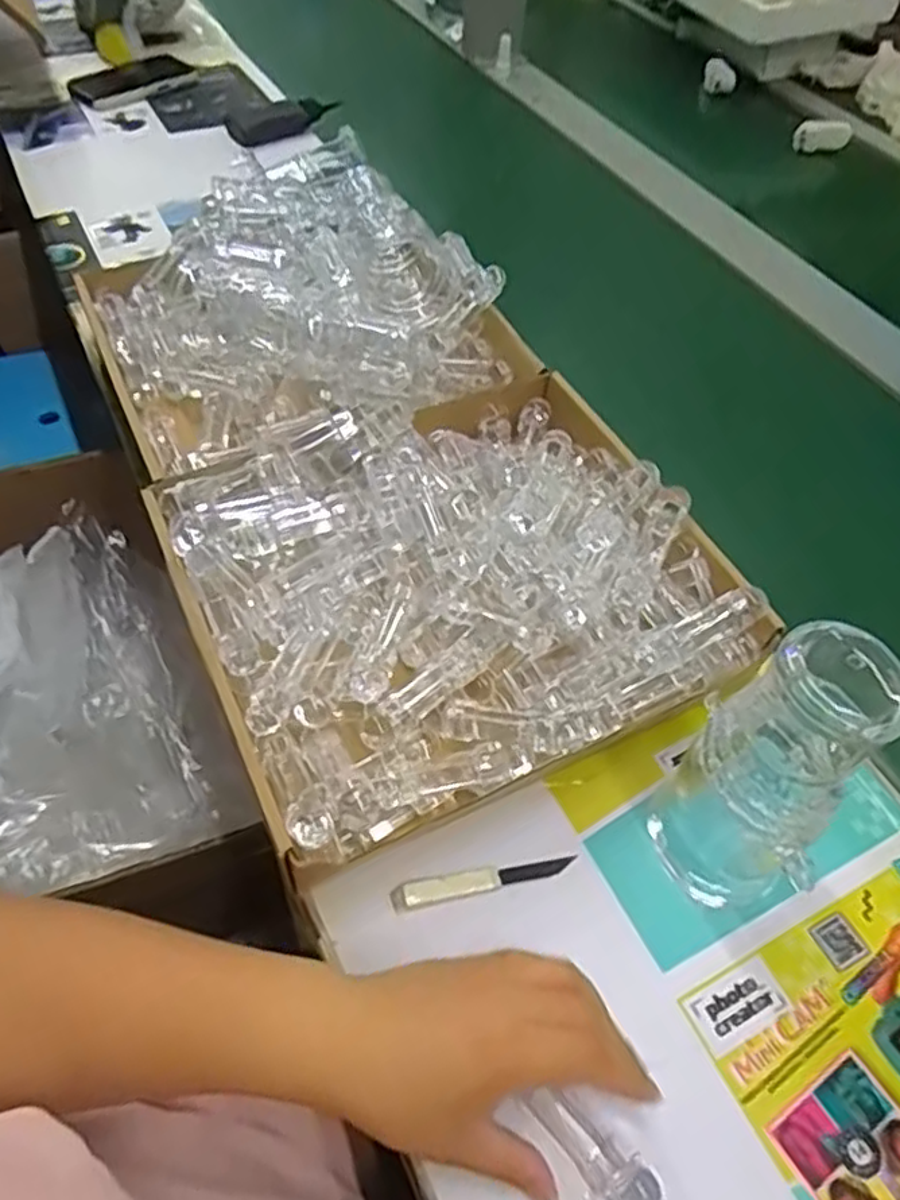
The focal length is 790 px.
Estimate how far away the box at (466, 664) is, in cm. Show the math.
Opposite edges: (218, 693), (689, 506)
True span across the line of sight ≈ 32.1 cm
Apparent span = √((689 - 218)² + (693 - 506)²) = 507 px
Distance = focal length × true span / apparent span = 790 × 32.1 / 507 = 50.0 cm
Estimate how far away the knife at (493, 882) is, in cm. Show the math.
Opposite edges: (391, 900), (576, 856)
True span across the line of sight ≈ 10.2 cm
Apparent span = √((576 - 391)² + (900 - 856)²) = 190 px
Distance = focal length × true span / apparent span = 790 × 10.2 / 190 = 42.4 cm
